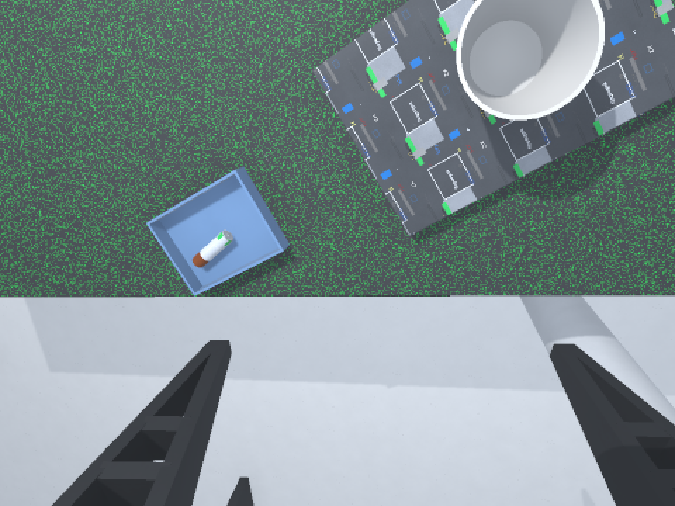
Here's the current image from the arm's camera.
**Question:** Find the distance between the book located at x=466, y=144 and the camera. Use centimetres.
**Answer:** 36.3 cm

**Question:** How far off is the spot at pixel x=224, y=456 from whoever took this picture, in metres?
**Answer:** 1.725 m

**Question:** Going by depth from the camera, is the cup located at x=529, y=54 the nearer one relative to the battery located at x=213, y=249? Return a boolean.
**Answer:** true

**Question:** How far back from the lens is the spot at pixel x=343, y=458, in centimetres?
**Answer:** 161.8 cm

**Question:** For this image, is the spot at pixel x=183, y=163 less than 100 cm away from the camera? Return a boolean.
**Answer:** true

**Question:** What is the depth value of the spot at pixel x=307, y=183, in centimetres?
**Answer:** 41.9 cm

